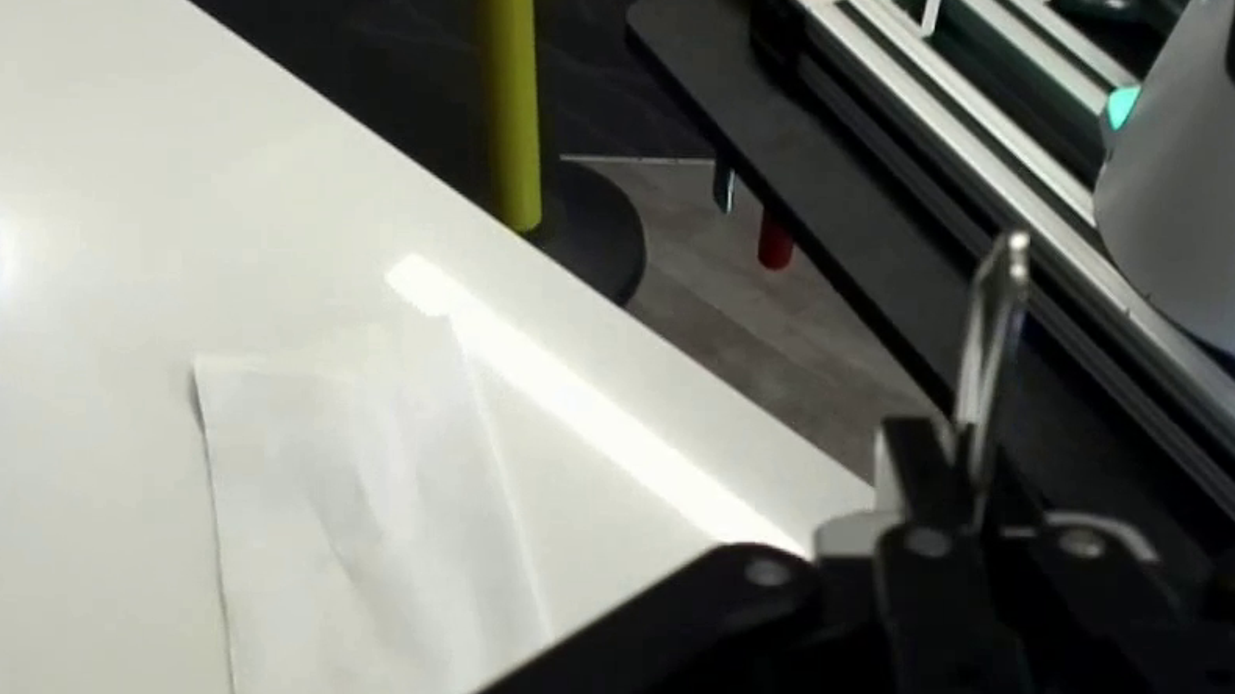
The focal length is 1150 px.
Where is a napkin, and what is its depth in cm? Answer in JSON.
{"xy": [374, 561], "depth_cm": 32.8}
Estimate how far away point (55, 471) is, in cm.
33.9
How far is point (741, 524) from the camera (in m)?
0.35
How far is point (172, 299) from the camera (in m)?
0.39
